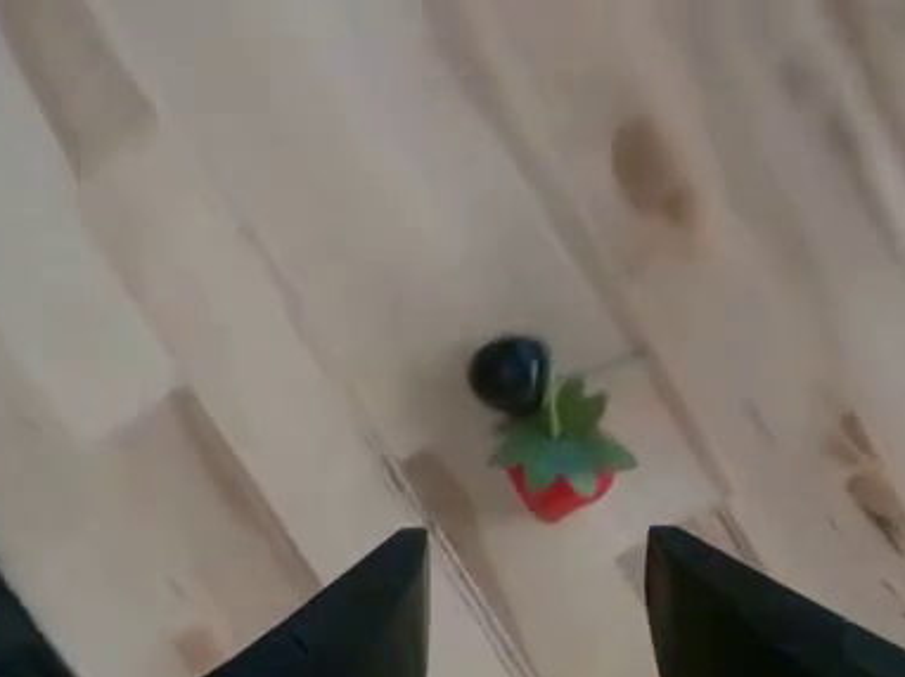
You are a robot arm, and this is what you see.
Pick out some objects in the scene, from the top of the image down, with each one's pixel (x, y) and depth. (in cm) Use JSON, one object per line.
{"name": "black round object", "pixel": [510, 375], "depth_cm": 22.8}
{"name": "red toy strawberry", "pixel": [557, 458], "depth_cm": 22.6}

